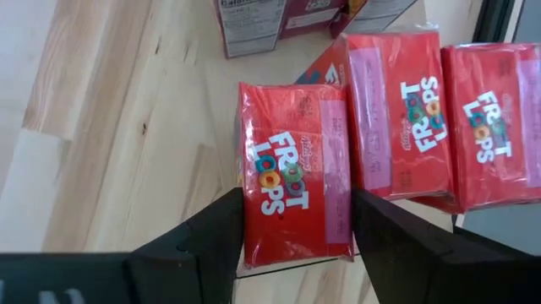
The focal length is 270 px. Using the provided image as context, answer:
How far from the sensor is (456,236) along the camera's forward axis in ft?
0.22

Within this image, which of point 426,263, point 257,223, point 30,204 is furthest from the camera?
point 30,204

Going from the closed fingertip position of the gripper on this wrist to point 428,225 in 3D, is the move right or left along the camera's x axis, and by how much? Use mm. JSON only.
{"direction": "right", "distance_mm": 31}

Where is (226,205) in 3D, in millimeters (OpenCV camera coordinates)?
(-14, 17, 87)

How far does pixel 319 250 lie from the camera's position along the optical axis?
0.10m

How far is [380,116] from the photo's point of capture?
9.8 centimetres

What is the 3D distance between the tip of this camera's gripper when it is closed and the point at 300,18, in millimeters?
135

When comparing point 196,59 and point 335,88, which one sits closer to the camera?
point 335,88

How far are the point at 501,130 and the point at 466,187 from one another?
2.5cm

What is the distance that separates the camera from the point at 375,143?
0.10 m

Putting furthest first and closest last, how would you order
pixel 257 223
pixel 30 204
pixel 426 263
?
pixel 30 204 → pixel 257 223 → pixel 426 263

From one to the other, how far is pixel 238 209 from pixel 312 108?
0.144ft

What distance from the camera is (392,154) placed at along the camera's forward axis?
9.8cm

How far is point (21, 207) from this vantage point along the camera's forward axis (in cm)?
23.2

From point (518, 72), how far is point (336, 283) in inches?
9.05

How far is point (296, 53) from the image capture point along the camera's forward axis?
23.5 cm

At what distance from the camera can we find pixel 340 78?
10.6cm

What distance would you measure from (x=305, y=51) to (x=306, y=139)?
0.524ft

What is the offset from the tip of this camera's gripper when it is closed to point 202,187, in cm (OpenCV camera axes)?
(-7.4, 1.3, 14.2)

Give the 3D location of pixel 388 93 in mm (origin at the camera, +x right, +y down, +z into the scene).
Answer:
(42, -21, 98)

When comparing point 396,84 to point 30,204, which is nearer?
point 396,84

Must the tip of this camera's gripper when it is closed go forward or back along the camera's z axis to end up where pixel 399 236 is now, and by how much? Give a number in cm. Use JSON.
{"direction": "back", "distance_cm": 3.7}

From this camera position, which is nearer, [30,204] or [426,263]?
[426,263]

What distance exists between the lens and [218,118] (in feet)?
0.83

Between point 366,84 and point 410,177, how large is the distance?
0.04m

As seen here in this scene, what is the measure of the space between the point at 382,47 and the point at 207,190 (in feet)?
0.65

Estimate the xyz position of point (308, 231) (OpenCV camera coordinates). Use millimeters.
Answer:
(13, 28, 97)
